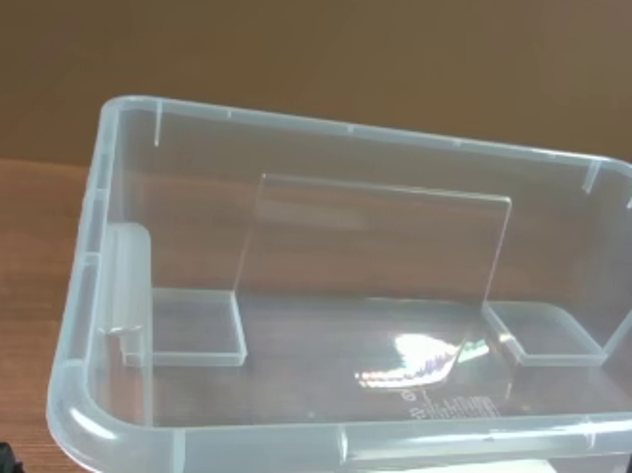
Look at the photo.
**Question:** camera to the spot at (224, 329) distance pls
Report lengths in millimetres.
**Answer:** About 410 millimetres.

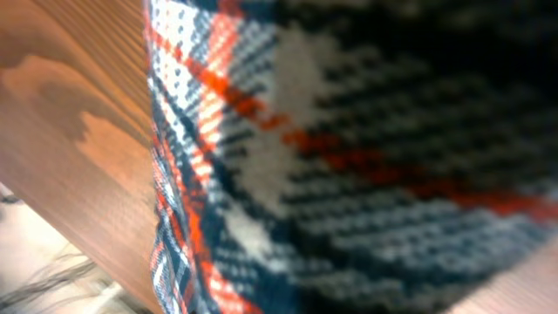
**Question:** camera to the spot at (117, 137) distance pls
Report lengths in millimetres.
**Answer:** About 235 millimetres.

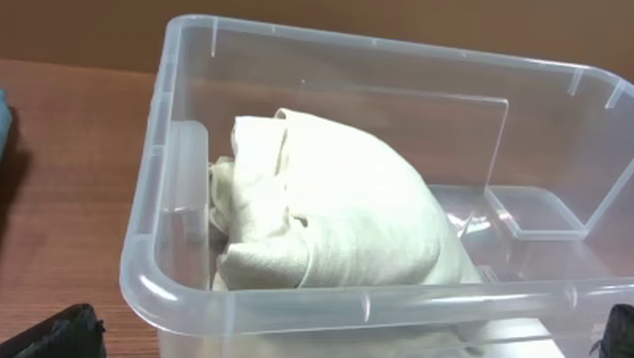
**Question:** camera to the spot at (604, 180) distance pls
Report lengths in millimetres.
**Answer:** About 442 millimetres.

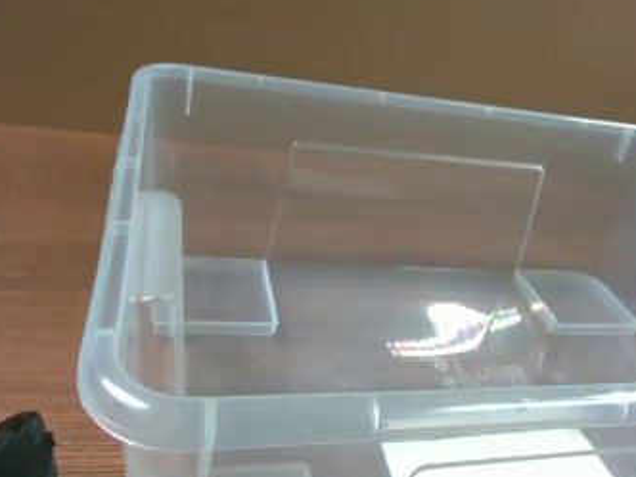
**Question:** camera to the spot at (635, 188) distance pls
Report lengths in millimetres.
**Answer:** About 458 millimetres.

